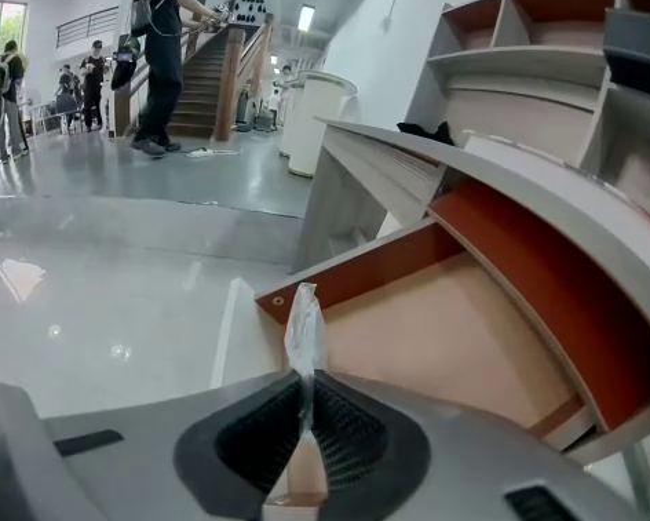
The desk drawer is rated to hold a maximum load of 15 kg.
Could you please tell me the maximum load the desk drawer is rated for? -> The desk drawer is rated for a maximum load of 15 kg.
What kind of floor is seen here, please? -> A shiny grey indoor floor
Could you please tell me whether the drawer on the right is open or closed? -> Open
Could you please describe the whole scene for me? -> A pale desk with a drawer pulled out, showing reddish-brown sides and a light tan base, stands on the right with shelving behind it. Beyond it is a bright indoor space with a shiny grey floor, a staircase and several people. Part of the gripper is visible along the bottom.
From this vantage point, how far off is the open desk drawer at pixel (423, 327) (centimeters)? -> 18
